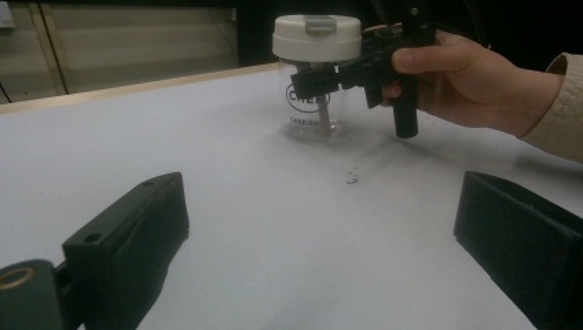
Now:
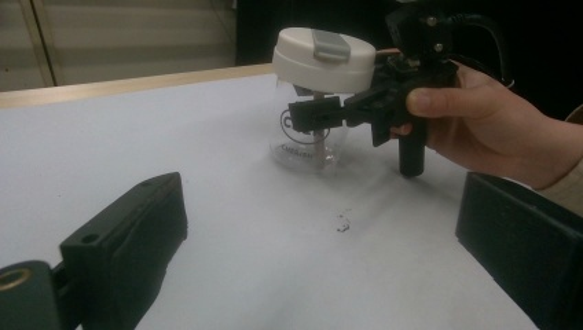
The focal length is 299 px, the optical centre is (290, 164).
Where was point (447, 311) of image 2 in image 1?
[445, 235]
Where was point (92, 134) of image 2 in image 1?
[123, 122]
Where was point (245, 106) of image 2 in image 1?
[254, 95]
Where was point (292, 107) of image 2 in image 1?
[294, 78]
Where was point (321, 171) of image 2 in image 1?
[327, 139]
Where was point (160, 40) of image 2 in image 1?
[165, 55]
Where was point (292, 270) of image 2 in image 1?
[307, 211]
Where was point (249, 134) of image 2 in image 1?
[260, 115]
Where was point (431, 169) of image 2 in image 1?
[425, 132]
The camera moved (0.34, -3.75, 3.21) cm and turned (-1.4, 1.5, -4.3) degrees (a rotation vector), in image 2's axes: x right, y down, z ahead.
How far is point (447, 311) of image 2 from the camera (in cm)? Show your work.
Same point in image 1: (445, 235)
Lens distortion: small
With the camera's turn undone = (445, 235) rotated by (1.4, -1.5, 4.3) degrees = (429, 237)
Shift in y = 237 - 311 = -74 px
Pixels from centre = 237 - 164 = 73 px
Depth = (focal length × move down - pixels from centre × move ahead) / shift = (299 × (-3.75) - 73 × 3.21) / (-74) = (-1121.25 - 234.33) / (-74) = -1355.58 / (-74) = 18.3 cm
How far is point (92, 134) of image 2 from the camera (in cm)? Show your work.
Same point in image 1: (123, 122)
Lens distortion: small
With the camera's turn undone = (123, 122) rotated by (1.4, -1.5, 4.3) degrees = (116, 101)
Shift in y = 101 - 134 = -33 px
Pixels from centre = 101 - 164 = -63 px
Depth = (focal length × move down - pixels from centre × move ahead) / shift = (299 × (-3.75) - (-63) × 3.21) / (-33) = (-1121.25 - (-202.23)) / (-33) = -919.02 / (-33) = 27.8 cm
